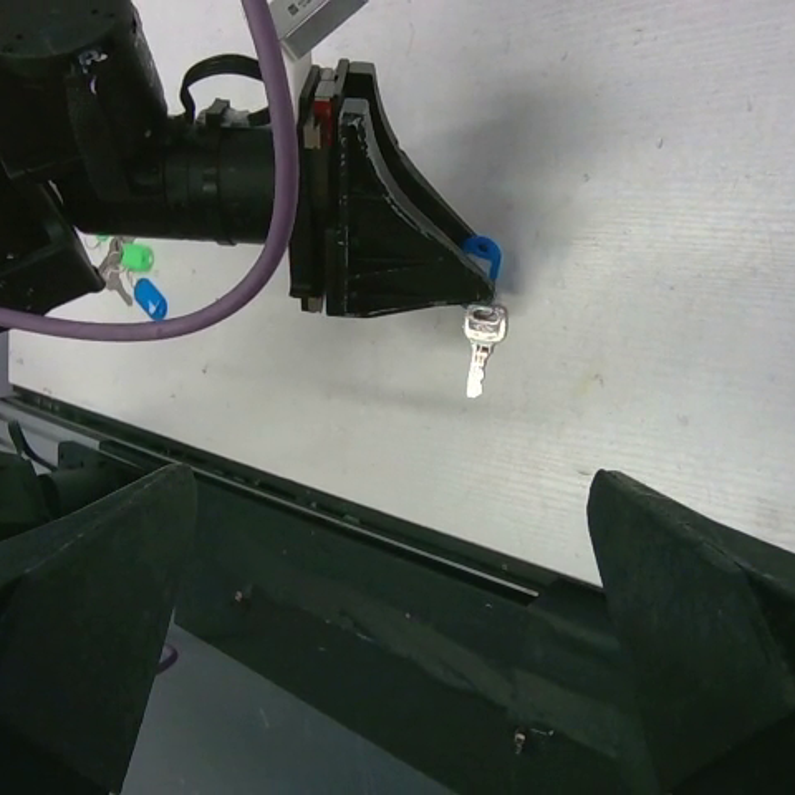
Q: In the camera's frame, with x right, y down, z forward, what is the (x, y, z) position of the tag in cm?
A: (4.3, -7.4, 34.5)
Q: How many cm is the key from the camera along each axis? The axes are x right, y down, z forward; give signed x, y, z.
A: (4.2, -2.3, 36.9)
